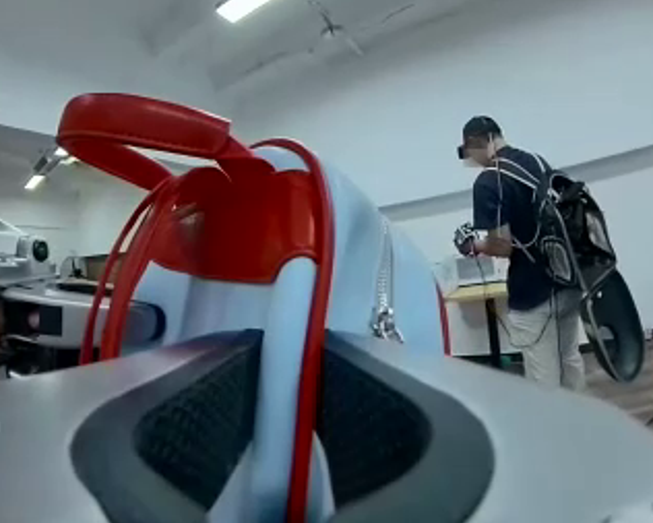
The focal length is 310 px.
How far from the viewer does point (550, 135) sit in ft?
7.20

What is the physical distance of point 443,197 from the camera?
2.75 meters

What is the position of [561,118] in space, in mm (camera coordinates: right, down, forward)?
(1992, -1044, 2125)

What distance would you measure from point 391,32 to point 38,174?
6.08 meters

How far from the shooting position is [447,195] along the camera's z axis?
271.7cm

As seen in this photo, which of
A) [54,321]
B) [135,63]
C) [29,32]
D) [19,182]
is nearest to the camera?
[54,321]

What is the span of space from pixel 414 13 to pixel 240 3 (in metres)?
1.72

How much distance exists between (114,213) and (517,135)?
6.61 m

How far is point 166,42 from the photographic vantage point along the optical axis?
7.412ft

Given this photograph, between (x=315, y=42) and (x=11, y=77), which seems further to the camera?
(x=315, y=42)

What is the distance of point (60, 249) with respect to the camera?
18.500 feet

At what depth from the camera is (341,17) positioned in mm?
2380

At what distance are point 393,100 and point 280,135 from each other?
1397 mm

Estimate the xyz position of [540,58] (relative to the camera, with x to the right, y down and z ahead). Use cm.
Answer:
(192.6, -159.6, 207.6)

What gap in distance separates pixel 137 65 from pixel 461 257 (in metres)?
3.47

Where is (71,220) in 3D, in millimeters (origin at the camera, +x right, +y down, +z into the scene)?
(-5761, -629, 5739)

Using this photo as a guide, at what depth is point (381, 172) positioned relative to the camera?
2.94 metres

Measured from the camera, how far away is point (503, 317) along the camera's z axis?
2650 mm

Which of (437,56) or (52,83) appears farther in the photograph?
(437,56)

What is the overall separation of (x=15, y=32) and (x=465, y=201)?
13.983 ft

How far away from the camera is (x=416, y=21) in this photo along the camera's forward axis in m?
2.42

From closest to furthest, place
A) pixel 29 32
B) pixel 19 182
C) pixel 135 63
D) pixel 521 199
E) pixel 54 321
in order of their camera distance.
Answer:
pixel 54 321, pixel 521 199, pixel 29 32, pixel 135 63, pixel 19 182
